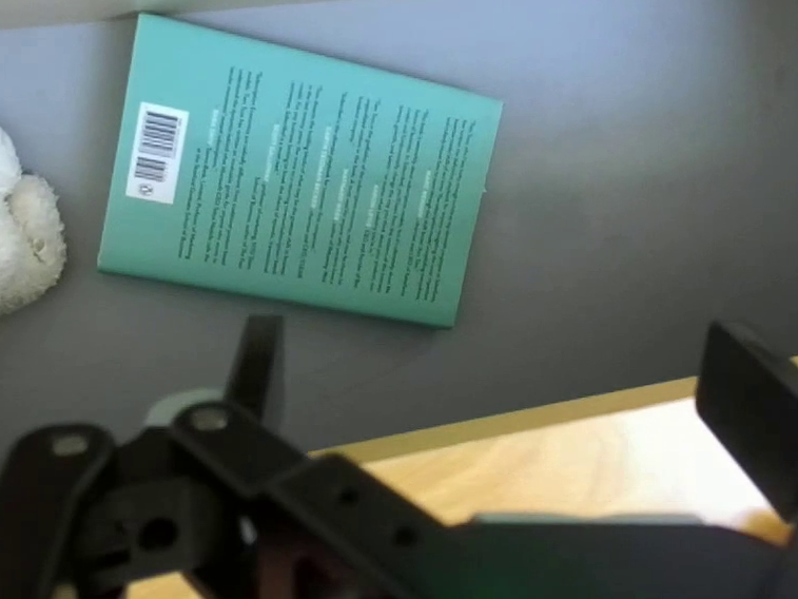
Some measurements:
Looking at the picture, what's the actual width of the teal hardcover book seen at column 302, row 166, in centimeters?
15.7 centimeters
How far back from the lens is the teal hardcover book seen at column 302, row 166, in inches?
19.4 inches
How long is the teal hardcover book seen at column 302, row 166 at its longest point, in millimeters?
234 millimeters
